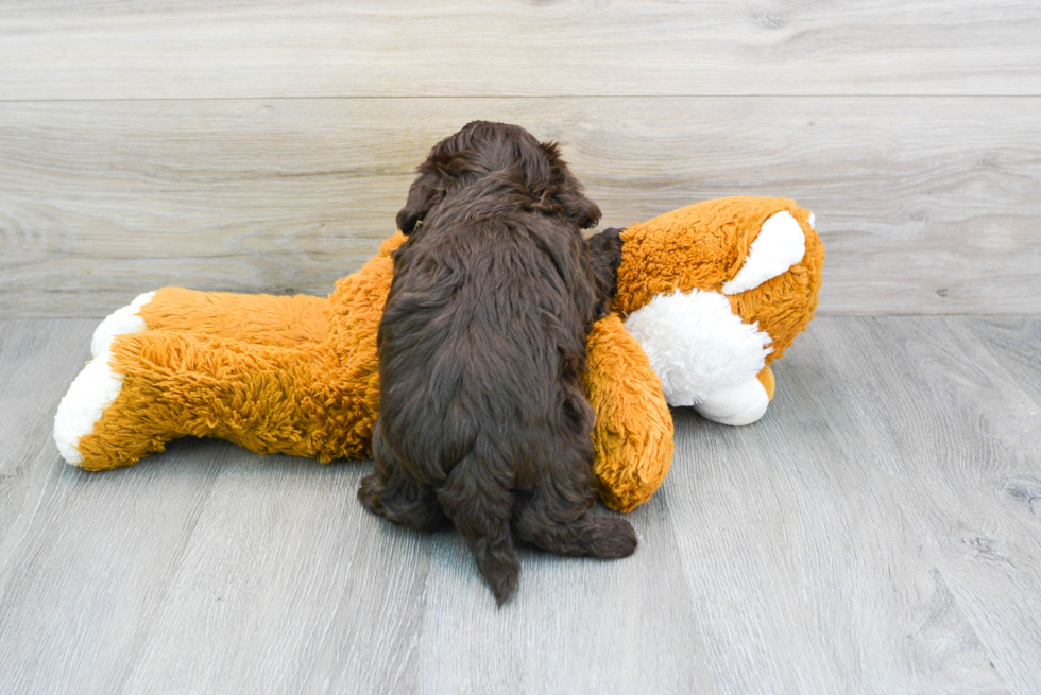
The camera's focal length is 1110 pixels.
Q: Quick check: width of the plush toy seen at x=330, y=357, in cm?
A: About 22.8 centimetres.
Q: What's the physical length of the plush toy seen at x=330, y=357, in cm?
A: About 50.0 centimetres.
